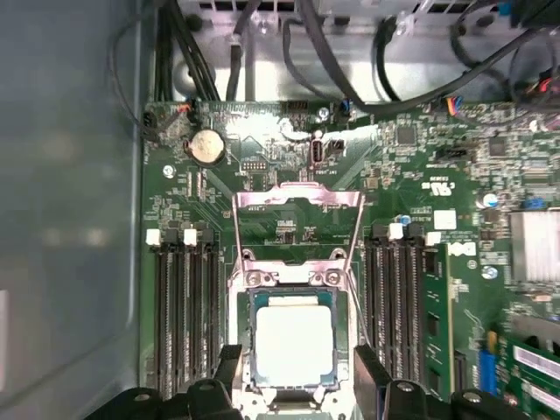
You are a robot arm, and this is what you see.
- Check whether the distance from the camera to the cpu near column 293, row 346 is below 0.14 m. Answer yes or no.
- No.
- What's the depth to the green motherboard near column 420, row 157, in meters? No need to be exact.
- 0.22 m.
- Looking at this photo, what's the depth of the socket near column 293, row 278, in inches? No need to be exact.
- 8 in.
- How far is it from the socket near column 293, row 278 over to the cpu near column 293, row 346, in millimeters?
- 38 mm.
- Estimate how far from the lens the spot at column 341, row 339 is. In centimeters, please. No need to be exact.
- 20 cm.
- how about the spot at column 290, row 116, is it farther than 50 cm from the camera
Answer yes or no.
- No.
